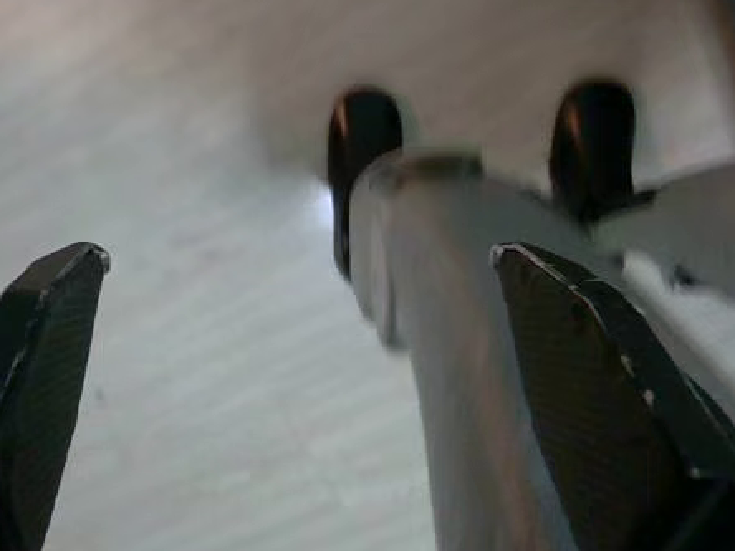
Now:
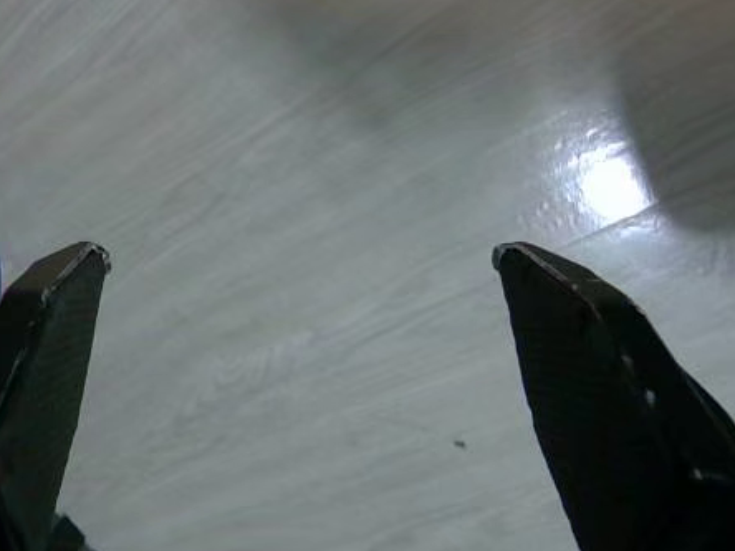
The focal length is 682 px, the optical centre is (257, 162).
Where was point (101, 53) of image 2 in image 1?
out of view
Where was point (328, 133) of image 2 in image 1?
[5, 170]
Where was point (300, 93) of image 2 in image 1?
out of view
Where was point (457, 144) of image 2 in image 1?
[96, 184]
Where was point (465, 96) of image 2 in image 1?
[102, 150]
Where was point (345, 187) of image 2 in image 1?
[18, 211]
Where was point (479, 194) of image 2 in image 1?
[111, 219]
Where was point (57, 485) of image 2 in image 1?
on the gripper
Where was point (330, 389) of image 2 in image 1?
hidden
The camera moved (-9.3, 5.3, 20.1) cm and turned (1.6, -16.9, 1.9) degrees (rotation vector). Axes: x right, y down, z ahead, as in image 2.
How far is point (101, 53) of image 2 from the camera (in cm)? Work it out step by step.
Match in image 1: out of view, so can't triangulate
Estimated depth: about 55.6 cm
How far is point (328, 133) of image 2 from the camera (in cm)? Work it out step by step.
Match in image 1: (5, 170)
Lens distortion: small
With the camera's turn undone = (5, 170) rotated by (-1.6, 16.9, -1.9) degrees = (217, 193)
Parallax in x = 217 - 328 = -111 px
Pixels from centre = 217 - 257 = -40 px
Depth = (focal length * move right - pixels from centre * move ahead) / parallax = (682 * (-9.3) - (-40) * 20.1) / (-111) = (-6342.6 - (-804)) / (-111) = -5538.6 / (-111) = 49.9 cm
